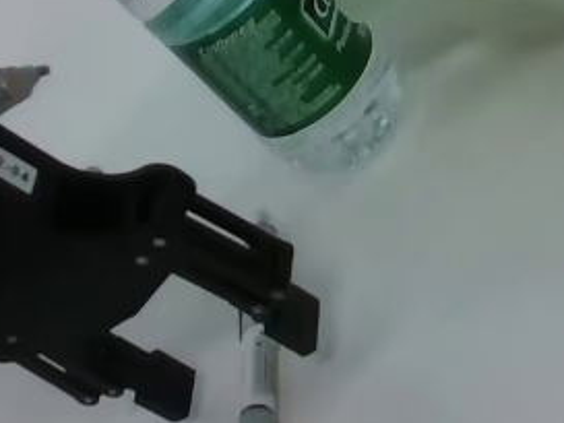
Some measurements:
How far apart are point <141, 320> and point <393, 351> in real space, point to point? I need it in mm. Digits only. 134
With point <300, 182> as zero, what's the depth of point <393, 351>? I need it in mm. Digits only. -88
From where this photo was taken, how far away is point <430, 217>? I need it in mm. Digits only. 426
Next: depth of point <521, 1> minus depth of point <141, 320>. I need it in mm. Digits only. -108
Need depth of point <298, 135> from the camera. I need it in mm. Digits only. 457
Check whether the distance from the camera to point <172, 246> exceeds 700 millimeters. No
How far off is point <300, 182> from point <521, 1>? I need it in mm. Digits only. 131
